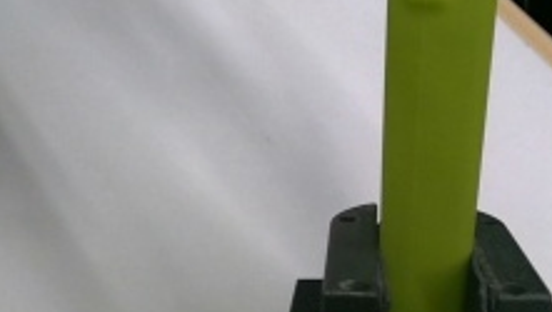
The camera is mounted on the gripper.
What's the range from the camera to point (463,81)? 72 millimeters
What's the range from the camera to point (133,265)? 168 millimeters
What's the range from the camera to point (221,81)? 237 millimeters
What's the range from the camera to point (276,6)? 290 millimeters
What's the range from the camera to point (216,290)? 170 millimeters
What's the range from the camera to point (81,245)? 168 millimeters
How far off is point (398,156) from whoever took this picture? 76 millimeters
